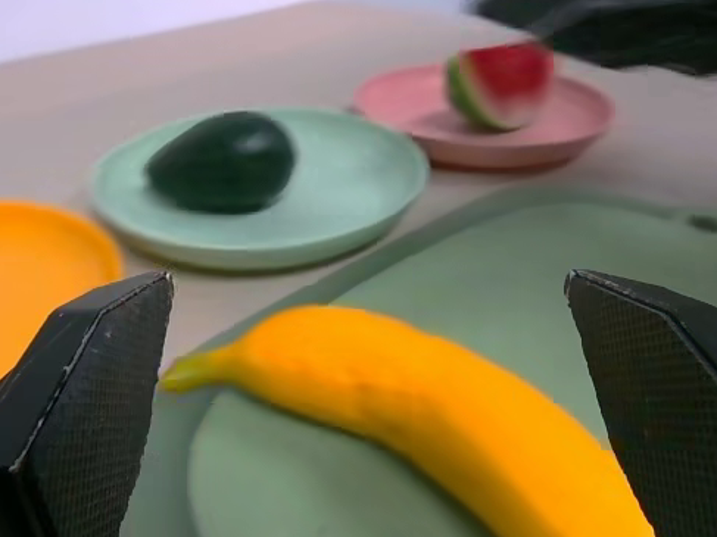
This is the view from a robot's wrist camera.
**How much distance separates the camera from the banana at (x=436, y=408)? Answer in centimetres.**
roughly 17.3 cm

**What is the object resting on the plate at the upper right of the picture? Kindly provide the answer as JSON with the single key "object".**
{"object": "piece of watermelon"}

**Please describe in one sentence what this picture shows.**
A yellow banana lies on a green surface between two dark textured gripper fingers, while a dark green, avocado-like item on a pale green plate, a piece of watermelon on a pink plate and part of an orange plate appear behind it.

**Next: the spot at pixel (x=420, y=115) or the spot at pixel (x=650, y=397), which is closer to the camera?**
the spot at pixel (x=650, y=397)

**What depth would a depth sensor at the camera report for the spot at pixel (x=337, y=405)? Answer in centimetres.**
roughly 19.1 cm

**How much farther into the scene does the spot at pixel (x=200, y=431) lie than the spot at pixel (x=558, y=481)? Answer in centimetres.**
roughly 4.8 cm

